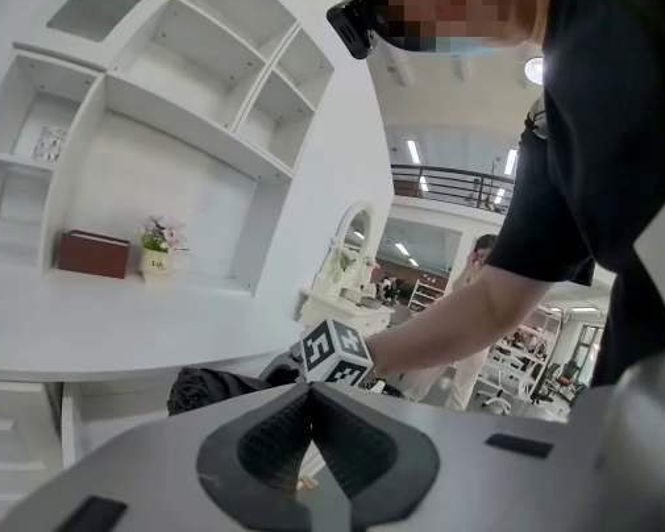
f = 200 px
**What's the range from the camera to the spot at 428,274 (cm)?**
538.9

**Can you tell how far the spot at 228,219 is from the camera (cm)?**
81.1

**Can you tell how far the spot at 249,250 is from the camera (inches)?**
32.6

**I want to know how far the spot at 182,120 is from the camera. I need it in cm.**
43.0

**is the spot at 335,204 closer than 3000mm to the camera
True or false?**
True

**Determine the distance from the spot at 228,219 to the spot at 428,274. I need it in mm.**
5575

